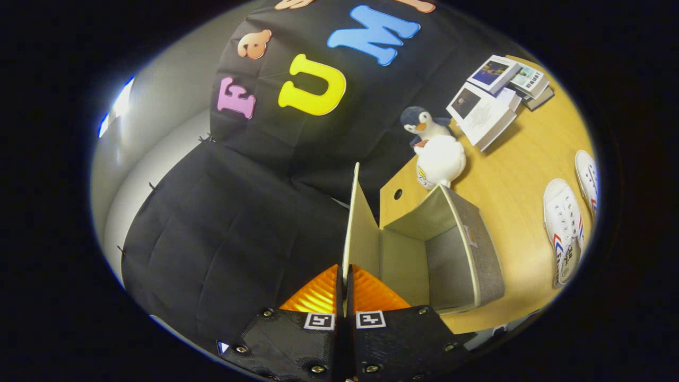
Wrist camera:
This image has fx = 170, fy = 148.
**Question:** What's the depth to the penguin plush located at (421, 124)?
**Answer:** approximately 47.3 centimeters

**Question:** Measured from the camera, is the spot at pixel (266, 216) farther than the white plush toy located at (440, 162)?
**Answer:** yes

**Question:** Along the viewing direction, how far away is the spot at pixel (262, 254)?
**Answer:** approximately 78.0 centimeters

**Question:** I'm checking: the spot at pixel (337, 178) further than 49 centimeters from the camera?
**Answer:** yes

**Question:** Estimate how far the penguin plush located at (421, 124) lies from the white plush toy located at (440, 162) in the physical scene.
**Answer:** approximately 15.8 centimeters

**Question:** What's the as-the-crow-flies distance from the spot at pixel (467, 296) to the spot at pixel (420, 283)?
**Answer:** approximately 13.5 centimeters

